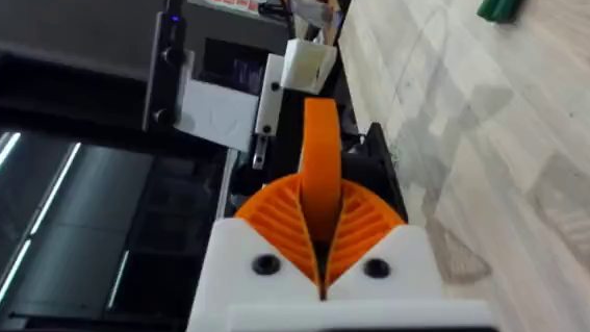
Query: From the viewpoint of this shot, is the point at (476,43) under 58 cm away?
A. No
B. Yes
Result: B
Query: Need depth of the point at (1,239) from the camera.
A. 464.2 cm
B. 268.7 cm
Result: B
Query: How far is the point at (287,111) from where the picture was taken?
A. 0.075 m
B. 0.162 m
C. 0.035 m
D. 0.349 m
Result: D
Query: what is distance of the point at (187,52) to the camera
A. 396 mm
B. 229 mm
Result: A
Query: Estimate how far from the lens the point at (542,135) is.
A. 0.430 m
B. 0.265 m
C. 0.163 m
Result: B
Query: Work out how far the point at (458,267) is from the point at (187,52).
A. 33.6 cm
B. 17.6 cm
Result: A
